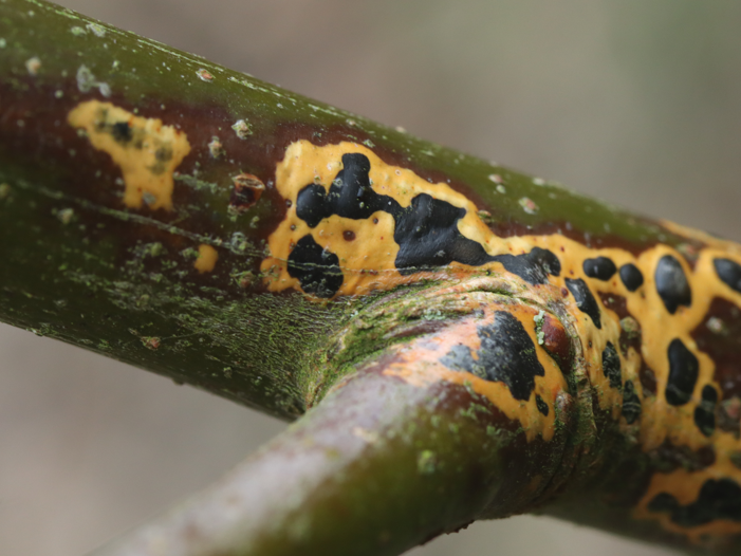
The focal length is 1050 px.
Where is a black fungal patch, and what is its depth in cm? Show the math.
Pixel: (414, 225)
Edge pixels: (307, 185), (558, 274)
Size in pixels = √((558 - 307)² + (274 - 185)²) = 266 px
Real size ≈ 2.6 cm
Depth = focal length × real size / size in pixels = 1050 × 2.6 / 266 = 10.3 cm
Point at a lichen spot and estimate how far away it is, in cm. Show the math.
Pixel: (134, 150)
Edge pixels: (85, 102), (172, 186)
Size in pixels = √((172 - 85)² + (186 - 102)²) = 121 px
Real size ≈ 1.1 cm
Depth = focal length × real size / size in pixels = 1050 × 1.1 / 121 = 9.5 cm
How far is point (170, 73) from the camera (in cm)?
9.4
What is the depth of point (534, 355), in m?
0.098
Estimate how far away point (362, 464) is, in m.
0.084
